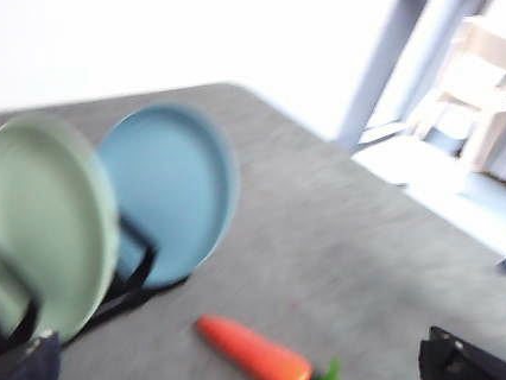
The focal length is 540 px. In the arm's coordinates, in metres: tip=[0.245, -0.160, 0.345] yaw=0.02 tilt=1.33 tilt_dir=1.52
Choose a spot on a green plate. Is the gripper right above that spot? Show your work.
Green plate: at (38, 195)
Where the gripper would land: below the picture
Error right in the picture ≈ -0.143 m
Error up in the picture ≈ 0.349 m
Picture right, in the arm's axes = (cos(yaw), sin(yaw)) = (cos(0.02), sin(0.02)) = (1.000, 0.020)
Picture up, in the arm's axes = (-sin(yaw), cos(yaw)) = (-0.020, 1.000)
Move = error right · picture right + error up · picture up = -0.143 · (1.000, 0.020) + 0.349 · (-0.020, 1.000) = (-0.150, 0.346) m
Goal = tip + move = (0.245, -0.160) + (-0.150, 0.346) = (0.095, 0.186) m
Length of the move = √((-0.150)² + 0.346²) = 0.377 m
Lined up (within 0.02 m)? 0.377 ≥ 0.02, so no
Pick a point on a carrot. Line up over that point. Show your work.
Carrot: at (280, 371)
Where the gripper would land: below the picture
Error right in the picture ≈ 0.119 m
Error up in the picture ≈ 0.269 m
Picture right, in the arm's axes = (cos(yaw), sin(yaw)) = (cos(0.02), sin(0.02)) = (1.000, 0.020)
Picture up, in the arm's axes = (-sin(yaw), cos(yaw)) = (-0.020, 1.000)
Move = error right · picture right + error up · picture up = 0.119 · (1.000, 0.020) + 0.269 · (-0.020, 1.000) = (0.114, 0.271) m
Goal = tip + move = (0.245, -0.160) + (0.114, 0.271) = (0.359, 0.111) m
Length of the move = √(0.114² + 0.271²) = 0.294 m
Lined up already (within 0.02 m)? 0.294 ≥ 0.02, so no
